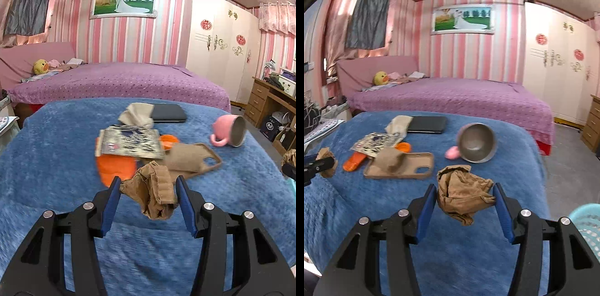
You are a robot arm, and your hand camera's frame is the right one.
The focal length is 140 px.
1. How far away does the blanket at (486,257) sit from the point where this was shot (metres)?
~0.127m
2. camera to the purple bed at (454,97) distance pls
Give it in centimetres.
~98.8cm
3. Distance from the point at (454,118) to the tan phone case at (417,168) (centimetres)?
~24.6cm
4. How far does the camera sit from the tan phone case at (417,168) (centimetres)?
~27.3cm
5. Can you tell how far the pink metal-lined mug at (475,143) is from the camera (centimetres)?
~32.2cm
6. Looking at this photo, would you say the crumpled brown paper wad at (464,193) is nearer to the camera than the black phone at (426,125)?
yes
